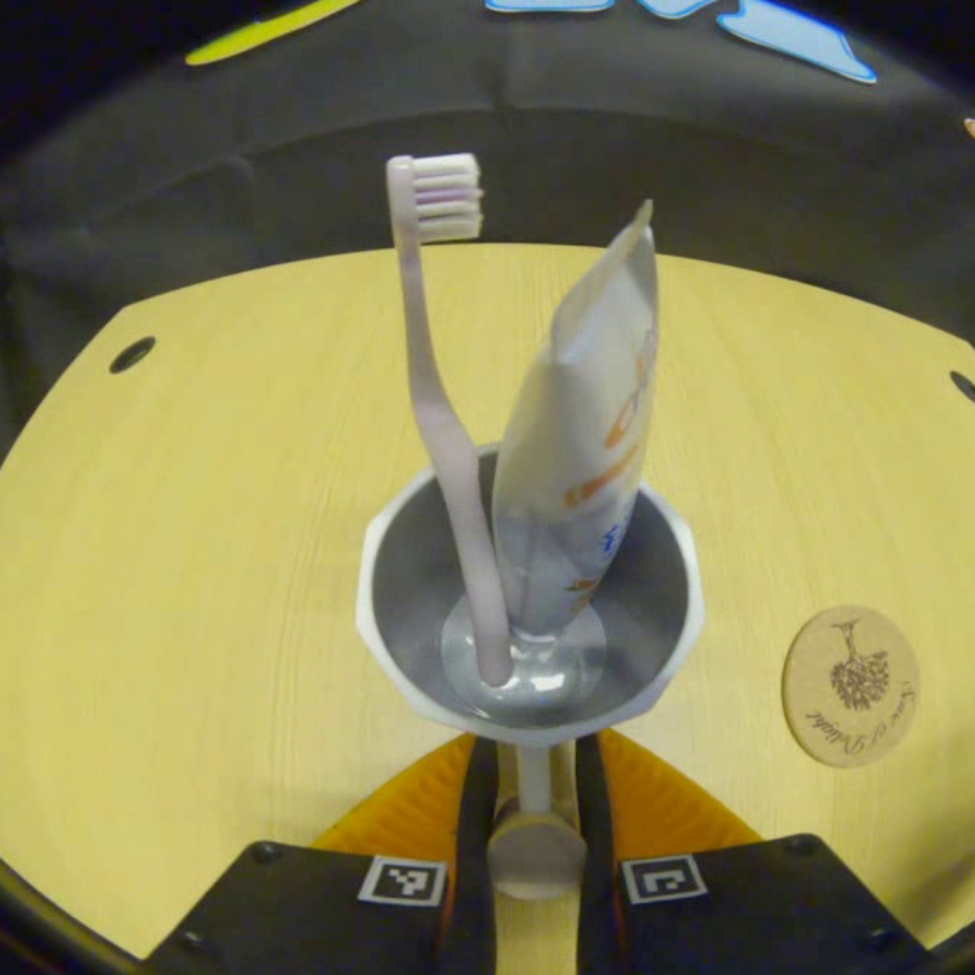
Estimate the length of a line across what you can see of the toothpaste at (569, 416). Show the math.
Real size ~ 2.2 cm
Opposite edges: (514, 407), (647, 430)
Apparent size = sqrt((647 - 514)**2 + (430 - 407)**2) = 135 px
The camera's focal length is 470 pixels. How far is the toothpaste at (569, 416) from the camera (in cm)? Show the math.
Distance = focal length * real size / apparent size = 470 * 2.2 / 135 = 7.7 cm
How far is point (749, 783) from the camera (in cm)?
17.1
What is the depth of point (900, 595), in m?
0.221
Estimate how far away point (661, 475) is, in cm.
24.9
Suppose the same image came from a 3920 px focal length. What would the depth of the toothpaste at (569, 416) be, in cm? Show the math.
Distance = focal length * real size / apparent size = 3920 * 2.2 / 135 = 63.9 cm
